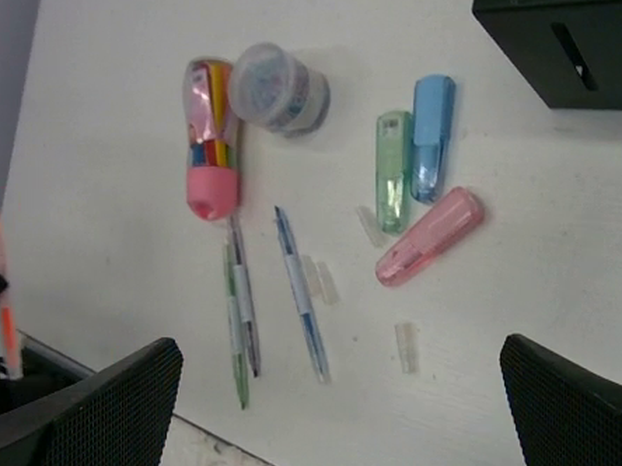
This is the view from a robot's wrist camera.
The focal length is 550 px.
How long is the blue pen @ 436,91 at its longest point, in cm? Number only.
8.4
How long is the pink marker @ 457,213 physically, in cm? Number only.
8.4
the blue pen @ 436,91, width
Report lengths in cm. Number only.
2.2
